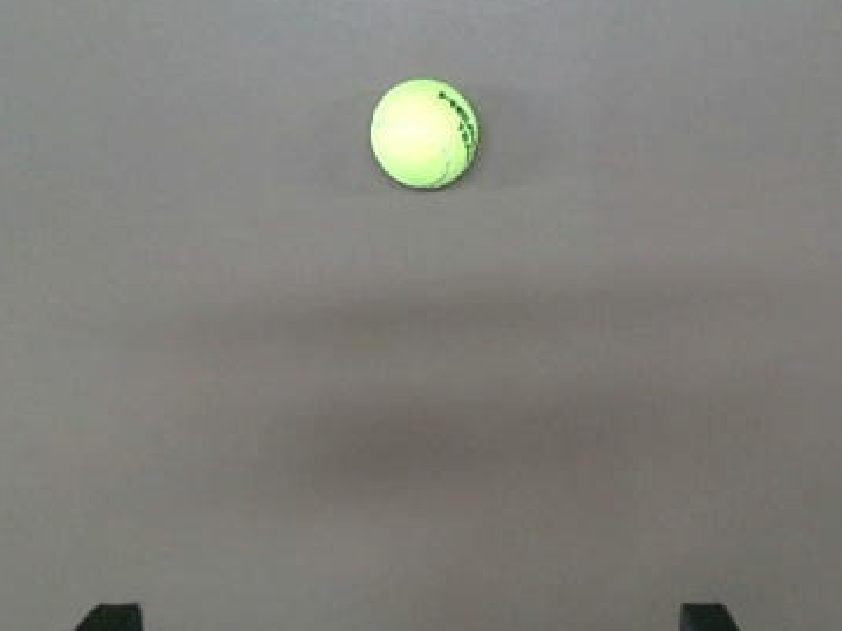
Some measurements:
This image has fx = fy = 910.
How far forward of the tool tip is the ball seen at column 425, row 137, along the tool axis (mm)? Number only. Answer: 383
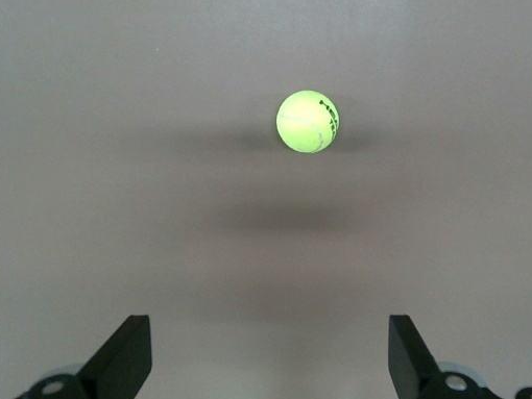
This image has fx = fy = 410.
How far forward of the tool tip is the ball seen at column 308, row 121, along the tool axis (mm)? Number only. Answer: 251
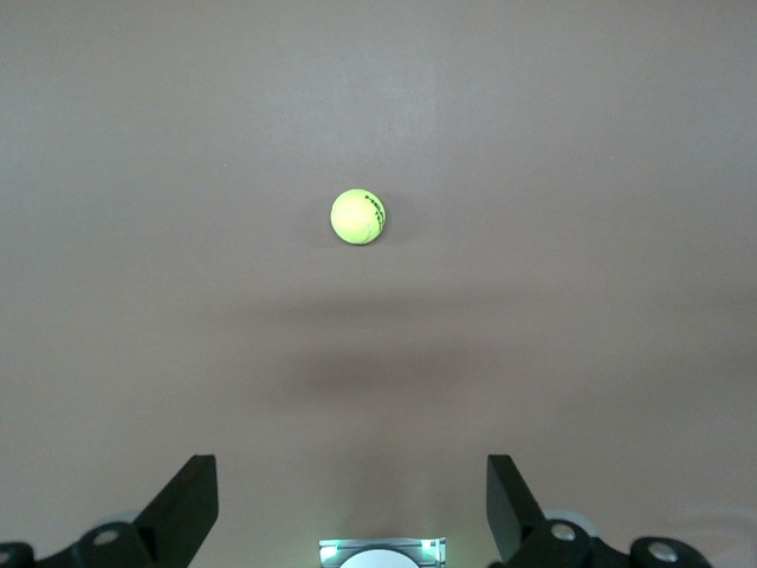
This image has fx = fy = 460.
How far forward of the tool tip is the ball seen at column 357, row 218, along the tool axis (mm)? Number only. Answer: 381
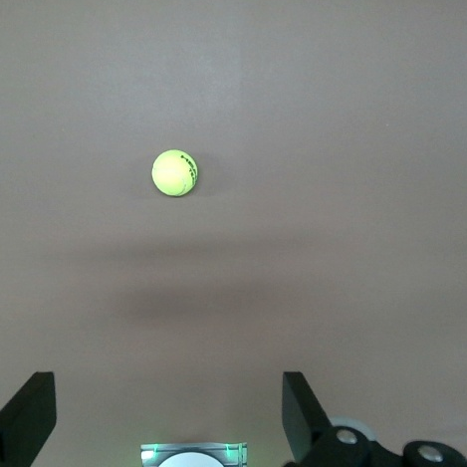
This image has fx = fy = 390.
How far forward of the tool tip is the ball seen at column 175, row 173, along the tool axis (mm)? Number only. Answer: 385
